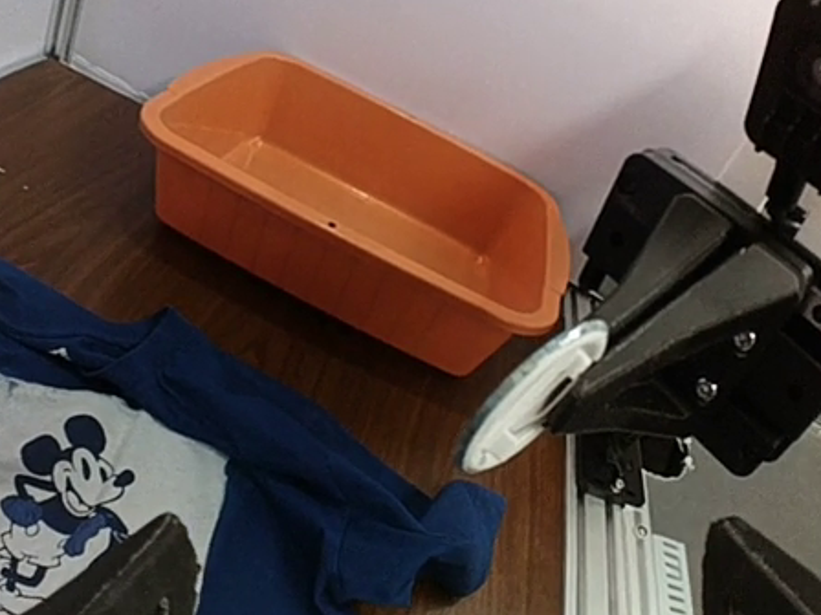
Prompt: how far sideways is the T-shirt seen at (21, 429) from the tool tip
(in millimetres)
Response: 256 mm to the left.

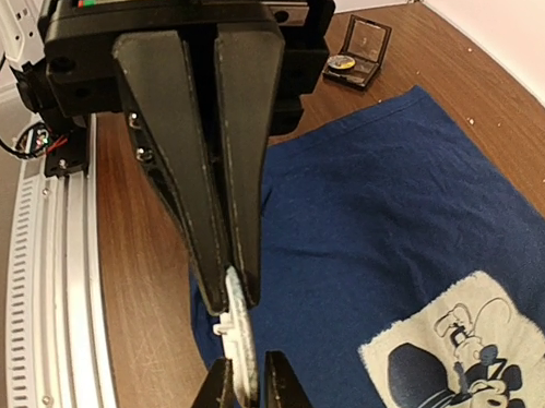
Prompt: how far sideways is the T-shirt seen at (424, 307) from the tool tip
(in millimetres)
Response: 173 mm to the right.

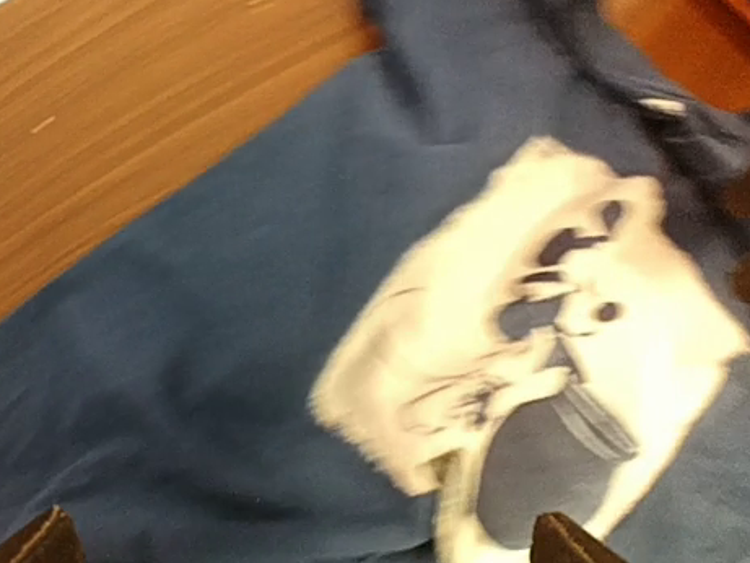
Prompt: how far sideways is the blue cloth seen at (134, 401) from the tool tip
(in millimetres)
Response: 66 mm to the left.

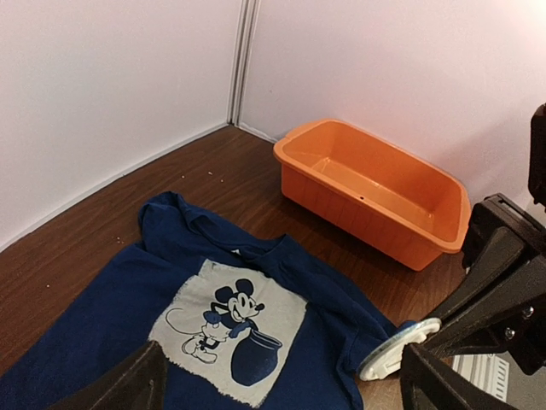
Prompt: how far sideways is the t-shirt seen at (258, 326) from the tool tip
(in millimetres)
Response: 32 mm to the left.

